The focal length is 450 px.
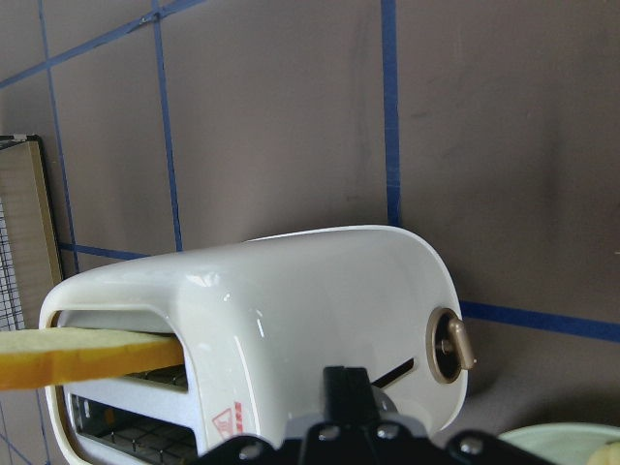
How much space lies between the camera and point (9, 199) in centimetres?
66.3

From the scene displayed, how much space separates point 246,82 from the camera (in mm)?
364

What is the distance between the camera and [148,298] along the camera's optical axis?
19.6 cm

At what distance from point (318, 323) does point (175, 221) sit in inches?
12.32

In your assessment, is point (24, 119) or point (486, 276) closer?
point (486, 276)

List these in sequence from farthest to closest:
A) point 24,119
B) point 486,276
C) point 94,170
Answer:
point 24,119
point 94,170
point 486,276

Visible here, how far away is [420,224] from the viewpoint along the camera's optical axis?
289 millimetres

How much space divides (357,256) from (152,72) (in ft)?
1.073

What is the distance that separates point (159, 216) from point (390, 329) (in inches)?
13.21

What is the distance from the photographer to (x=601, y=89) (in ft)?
0.715

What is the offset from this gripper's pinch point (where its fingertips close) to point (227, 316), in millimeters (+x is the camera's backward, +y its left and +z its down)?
(-8, 43, -26)

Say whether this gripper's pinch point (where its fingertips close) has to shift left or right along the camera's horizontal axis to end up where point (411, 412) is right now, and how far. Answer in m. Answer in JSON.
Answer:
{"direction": "right", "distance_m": 0.035}

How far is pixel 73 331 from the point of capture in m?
0.219

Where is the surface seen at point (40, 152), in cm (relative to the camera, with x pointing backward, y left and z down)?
(-62.3, 37.7, -11.1)

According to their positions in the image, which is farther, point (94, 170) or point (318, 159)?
point (94, 170)

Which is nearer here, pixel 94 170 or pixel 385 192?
pixel 385 192

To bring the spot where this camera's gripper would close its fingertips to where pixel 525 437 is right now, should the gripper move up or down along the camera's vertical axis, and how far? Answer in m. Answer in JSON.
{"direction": "down", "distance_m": 0.057}

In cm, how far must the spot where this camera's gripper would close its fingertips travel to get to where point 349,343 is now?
2.8

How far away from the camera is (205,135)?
1.327 ft

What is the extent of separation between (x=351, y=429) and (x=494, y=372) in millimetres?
191

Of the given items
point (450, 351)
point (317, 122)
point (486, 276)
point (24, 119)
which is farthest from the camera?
point (24, 119)

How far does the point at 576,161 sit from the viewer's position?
0.753ft

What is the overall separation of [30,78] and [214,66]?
1.266ft

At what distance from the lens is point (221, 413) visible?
0.567 feet

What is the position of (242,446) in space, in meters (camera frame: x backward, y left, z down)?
(-0.105, 0.016, 0.050)

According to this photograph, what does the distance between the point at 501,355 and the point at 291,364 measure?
0.163 metres

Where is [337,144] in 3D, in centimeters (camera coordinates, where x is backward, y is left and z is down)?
(-31.9, -1.8, -6.2)
